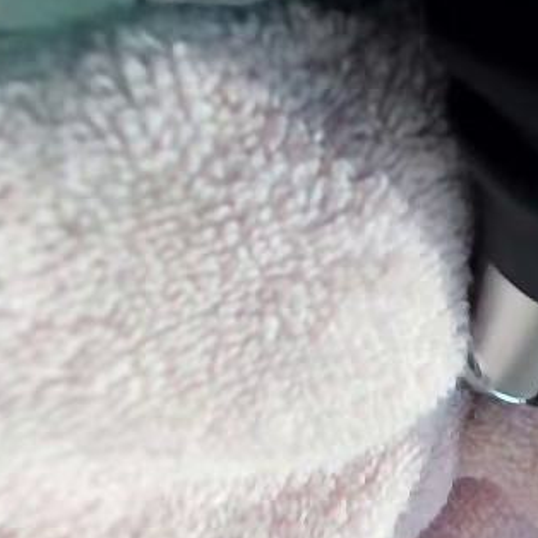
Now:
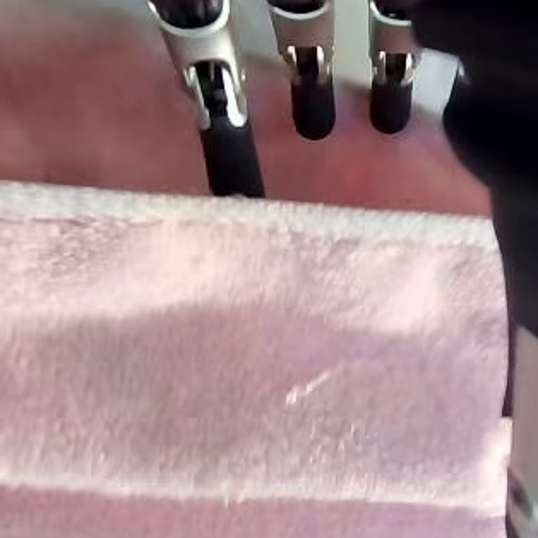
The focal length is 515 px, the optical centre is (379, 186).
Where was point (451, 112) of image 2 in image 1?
on the gripper
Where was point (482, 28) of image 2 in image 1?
on the gripper
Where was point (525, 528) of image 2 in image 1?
on the gripper
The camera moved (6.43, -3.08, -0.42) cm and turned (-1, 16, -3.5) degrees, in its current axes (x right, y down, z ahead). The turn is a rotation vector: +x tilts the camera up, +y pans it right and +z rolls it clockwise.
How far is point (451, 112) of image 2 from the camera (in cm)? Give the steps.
Match in image 1: it moves with the camera, so can't triangulate
Depth ≈ 7.7 cm
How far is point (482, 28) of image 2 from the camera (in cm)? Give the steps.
Match in image 1: it moves with the camera, so can't triangulate
Depth ≈ 6.1 cm
